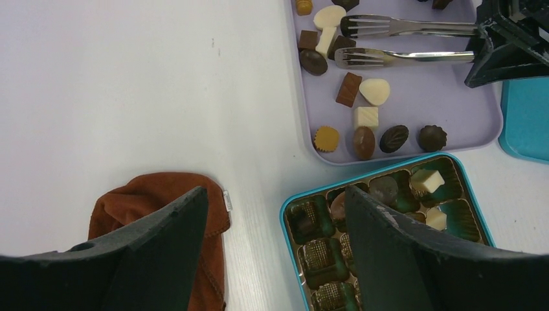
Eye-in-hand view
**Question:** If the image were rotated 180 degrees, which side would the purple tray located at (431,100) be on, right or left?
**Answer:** Left.

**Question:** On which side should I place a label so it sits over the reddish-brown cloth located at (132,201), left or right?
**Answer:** Left.

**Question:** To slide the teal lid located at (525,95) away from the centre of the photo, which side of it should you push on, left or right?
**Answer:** Left.

